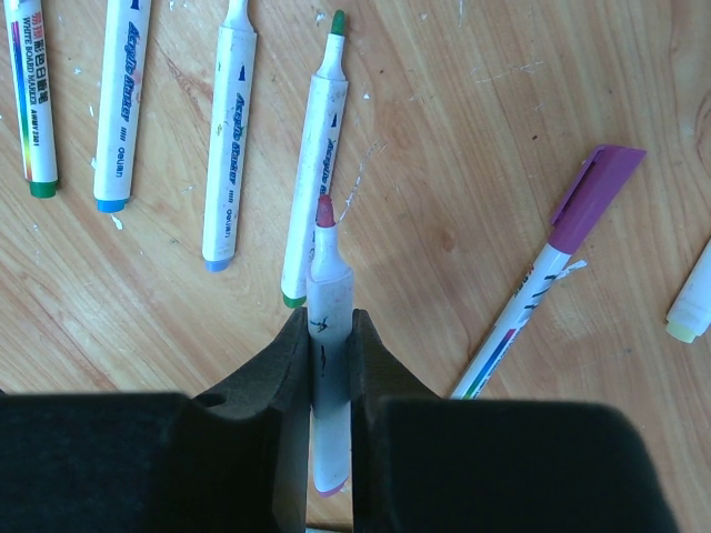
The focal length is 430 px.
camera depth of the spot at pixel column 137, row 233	7in.
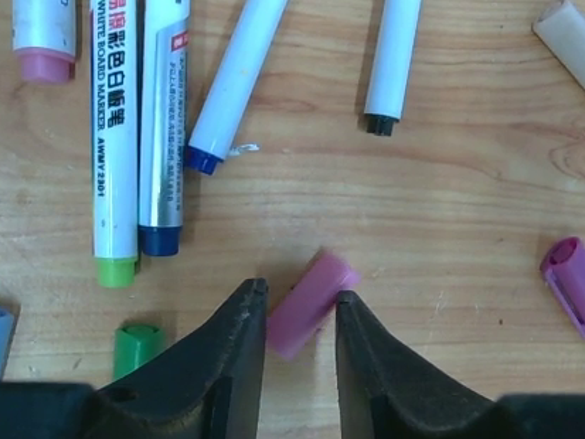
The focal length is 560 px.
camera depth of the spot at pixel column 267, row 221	6in.
